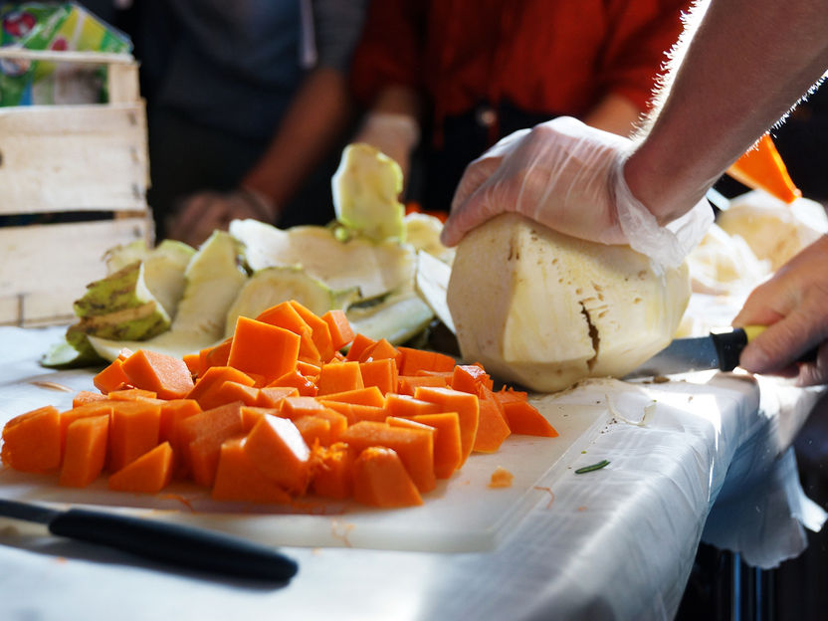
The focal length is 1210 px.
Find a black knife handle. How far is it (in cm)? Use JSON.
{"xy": [176, 544], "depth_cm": 58.6}
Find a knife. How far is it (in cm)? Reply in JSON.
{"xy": [705, 353], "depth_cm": 86.8}
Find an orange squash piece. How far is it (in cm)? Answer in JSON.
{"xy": [399, 443], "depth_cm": 65.1}
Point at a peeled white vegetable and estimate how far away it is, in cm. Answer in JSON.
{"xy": [558, 304], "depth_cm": 81.5}
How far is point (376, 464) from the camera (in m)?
0.643
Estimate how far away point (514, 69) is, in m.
1.291
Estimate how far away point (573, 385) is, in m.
0.841
